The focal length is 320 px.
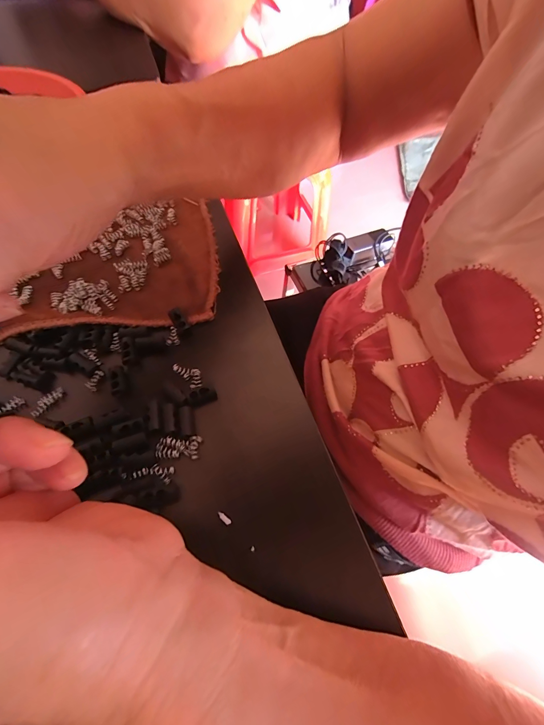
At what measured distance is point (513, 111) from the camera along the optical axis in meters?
0.17

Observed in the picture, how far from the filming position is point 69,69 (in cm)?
67.2

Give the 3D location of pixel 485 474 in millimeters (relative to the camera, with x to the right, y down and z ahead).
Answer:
(136, 71, 204)

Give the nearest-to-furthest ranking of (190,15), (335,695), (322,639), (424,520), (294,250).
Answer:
(335,695), (322,639), (424,520), (190,15), (294,250)

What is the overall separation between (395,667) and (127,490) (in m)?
0.14

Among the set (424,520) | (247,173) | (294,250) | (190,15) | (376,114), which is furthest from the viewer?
(294,250)

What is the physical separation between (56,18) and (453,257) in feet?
2.72

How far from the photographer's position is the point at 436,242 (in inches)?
8.74

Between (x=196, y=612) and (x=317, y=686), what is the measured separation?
45 millimetres

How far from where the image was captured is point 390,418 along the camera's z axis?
0.938ft

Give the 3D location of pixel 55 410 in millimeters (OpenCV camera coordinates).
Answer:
(-133, 29, 198)

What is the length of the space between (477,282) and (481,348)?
0.04 metres

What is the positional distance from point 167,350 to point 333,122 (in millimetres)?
212

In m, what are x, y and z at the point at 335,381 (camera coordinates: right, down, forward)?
(0.068, 0.020, 0.344)

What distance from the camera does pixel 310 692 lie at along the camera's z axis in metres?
0.10

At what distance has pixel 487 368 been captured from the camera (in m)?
0.19

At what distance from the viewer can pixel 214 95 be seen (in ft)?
0.58

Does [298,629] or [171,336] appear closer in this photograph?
[298,629]

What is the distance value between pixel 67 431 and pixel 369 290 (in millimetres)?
303

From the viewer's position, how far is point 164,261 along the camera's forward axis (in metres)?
0.25

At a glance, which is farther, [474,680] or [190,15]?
[190,15]

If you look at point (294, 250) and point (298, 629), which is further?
point (294, 250)

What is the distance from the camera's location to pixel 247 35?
22.41 inches
